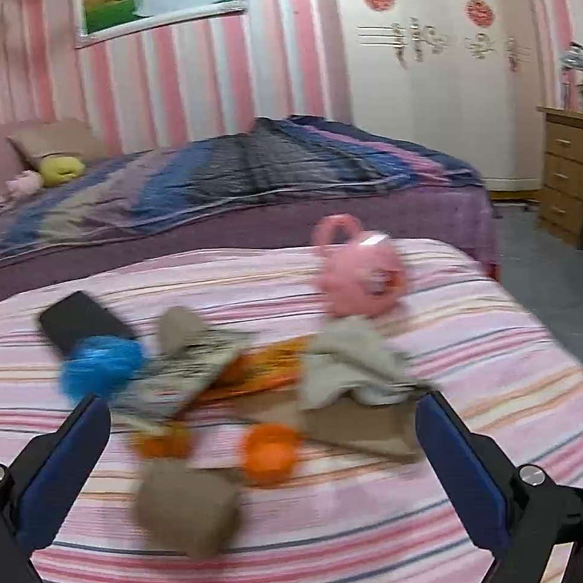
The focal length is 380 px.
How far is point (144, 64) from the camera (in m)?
2.33
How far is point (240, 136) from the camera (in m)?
2.15
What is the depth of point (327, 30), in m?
2.23
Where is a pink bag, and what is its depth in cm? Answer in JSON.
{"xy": [358, 277], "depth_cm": 33.0}
